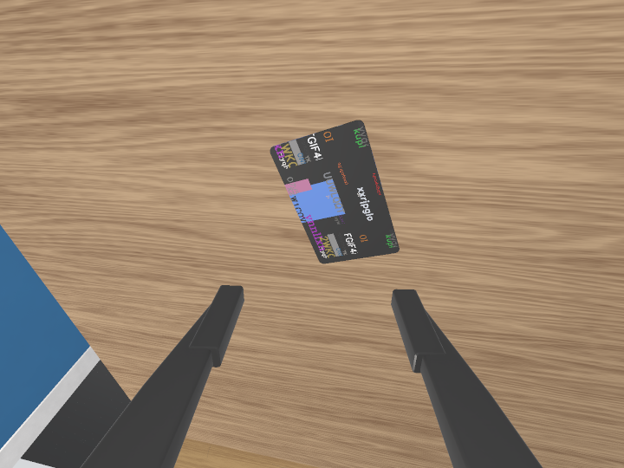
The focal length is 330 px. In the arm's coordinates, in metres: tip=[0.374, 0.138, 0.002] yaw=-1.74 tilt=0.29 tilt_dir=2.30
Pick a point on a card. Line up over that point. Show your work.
Card: pixel (337, 193)
Spot straight below the gripper: (338, 215)
Gap right in the picture ≈ -0.001 m
Gap up in the picture ≈ 0.015 m
Picture right, in the arm's axes = (cos(yaw), sin(yaw)) = (cos(-1.74), sin(-1.74)) = (-0.168, -0.986)
Picture up, in the arm's axes = (-sin(yaw), cos(yaw)) = (0.986, -0.168)
Move = gap right · picture right + gap up · picture up = -0.001 · (-0.168, -0.986) + 0.015 · (0.986, -0.168) = (0.015, -0.002) m
Target = tip + move = (0.374, 0.138) + (0.015, -0.002) = (0.389, 0.136) m
Distance to move = √(0.015² + (-0.002)²) = 0.015 m
Lined up before moving (within 0.02 m)? 0.015 < 0.02, so yes
